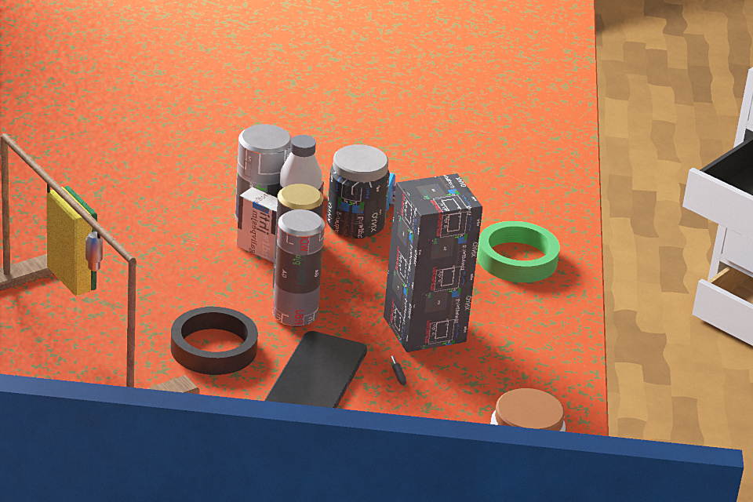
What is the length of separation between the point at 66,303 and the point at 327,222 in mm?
359

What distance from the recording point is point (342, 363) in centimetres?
248.9

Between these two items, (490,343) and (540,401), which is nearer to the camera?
(540,401)

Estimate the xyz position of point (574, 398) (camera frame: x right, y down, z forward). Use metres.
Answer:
(0.224, 0.166, 2.482)

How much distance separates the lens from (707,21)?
17.238ft

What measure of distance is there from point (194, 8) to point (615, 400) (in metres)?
1.234

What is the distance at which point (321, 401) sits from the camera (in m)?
2.428

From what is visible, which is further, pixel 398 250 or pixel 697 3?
pixel 697 3

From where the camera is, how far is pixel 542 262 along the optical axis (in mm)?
2662

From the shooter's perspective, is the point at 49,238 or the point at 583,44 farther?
the point at 583,44

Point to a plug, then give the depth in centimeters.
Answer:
[398,372], 248.2 centimeters

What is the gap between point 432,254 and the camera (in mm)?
2461

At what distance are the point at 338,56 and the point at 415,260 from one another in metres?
0.707

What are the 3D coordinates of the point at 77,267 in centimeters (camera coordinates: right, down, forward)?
(-32.8, 1.8, 240.9)

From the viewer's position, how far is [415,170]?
9.384ft

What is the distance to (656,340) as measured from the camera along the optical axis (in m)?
4.153

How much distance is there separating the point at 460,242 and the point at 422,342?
137mm

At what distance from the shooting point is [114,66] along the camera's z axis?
3.026 meters
